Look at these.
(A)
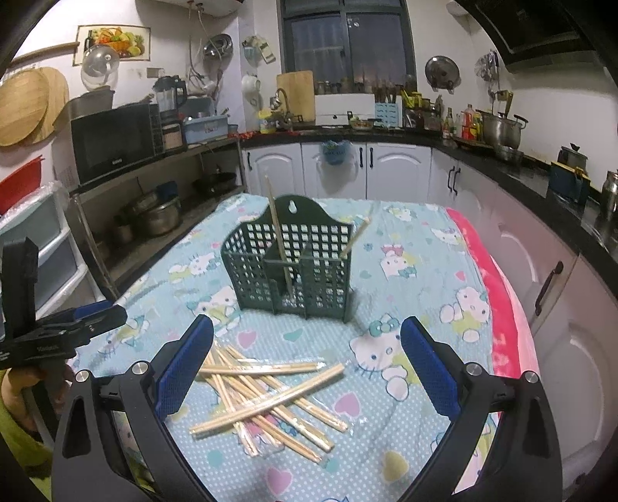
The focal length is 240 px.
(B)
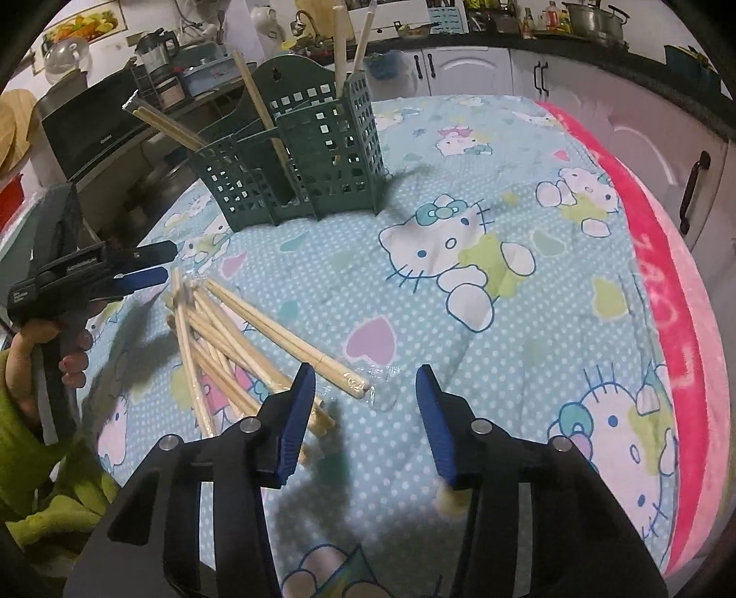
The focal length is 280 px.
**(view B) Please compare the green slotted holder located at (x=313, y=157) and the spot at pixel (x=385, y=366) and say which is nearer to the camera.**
the spot at pixel (x=385, y=366)

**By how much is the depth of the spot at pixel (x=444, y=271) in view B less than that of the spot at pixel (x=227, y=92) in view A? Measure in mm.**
1331 millimetres

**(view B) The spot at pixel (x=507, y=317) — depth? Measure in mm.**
about 148 millimetres

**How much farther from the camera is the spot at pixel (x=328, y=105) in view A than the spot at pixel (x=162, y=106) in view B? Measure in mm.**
1021 millimetres

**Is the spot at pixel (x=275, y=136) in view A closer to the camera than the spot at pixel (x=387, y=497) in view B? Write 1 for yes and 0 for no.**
0

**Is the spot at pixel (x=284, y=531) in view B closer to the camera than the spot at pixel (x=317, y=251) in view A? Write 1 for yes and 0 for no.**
1

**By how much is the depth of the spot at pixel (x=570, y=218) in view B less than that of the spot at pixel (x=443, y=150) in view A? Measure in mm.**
801 millimetres

